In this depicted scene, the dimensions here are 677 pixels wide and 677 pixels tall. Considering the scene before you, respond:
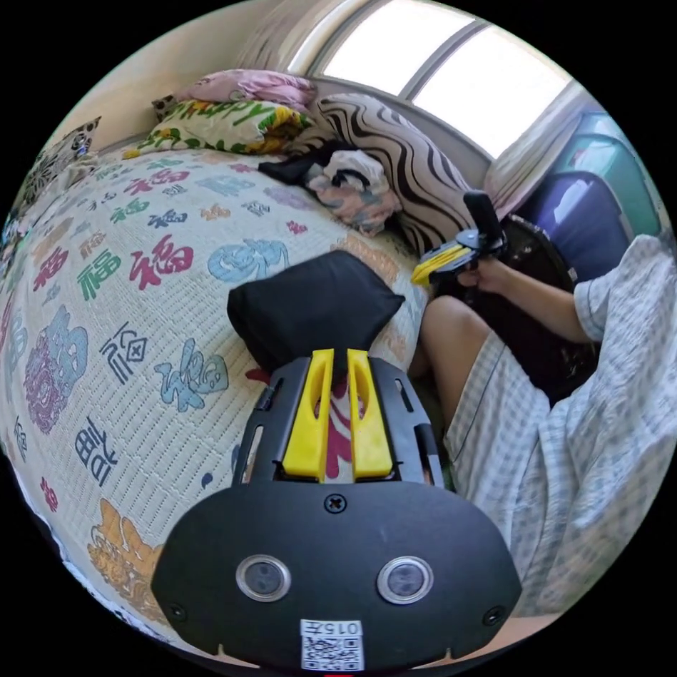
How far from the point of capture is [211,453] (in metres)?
0.207

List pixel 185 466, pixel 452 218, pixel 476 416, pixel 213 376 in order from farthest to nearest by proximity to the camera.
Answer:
pixel 452 218, pixel 476 416, pixel 213 376, pixel 185 466

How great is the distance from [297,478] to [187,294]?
1.204 feet

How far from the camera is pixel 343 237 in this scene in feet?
1.917

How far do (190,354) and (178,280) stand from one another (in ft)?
0.518

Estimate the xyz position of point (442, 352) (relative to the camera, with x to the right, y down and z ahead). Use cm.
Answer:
(28.4, 3.5, 50.1)

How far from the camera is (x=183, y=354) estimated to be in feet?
0.818

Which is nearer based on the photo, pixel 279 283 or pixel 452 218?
pixel 279 283

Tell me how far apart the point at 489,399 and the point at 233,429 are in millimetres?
477

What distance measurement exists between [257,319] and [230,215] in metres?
0.391

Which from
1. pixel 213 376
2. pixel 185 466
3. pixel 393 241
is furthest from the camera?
pixel 393 241

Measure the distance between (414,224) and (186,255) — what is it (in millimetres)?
737

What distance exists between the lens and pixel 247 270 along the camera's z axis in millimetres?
370

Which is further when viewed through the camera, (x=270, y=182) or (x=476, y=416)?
(x=270, y=182)

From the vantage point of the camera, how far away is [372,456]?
6.3 centimetres

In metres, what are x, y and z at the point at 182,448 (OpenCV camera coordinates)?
(-0.208, 0.142, 0.191)

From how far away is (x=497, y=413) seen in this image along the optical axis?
31.1 centimetres

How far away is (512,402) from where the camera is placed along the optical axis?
1.008 feet

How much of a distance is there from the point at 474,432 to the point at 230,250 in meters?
0.637

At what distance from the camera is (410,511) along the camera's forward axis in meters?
0.041

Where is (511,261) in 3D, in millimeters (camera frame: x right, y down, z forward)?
(661, -304, 565)

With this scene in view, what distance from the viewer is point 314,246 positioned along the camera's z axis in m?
0.495

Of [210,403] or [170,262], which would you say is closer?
[210,403]
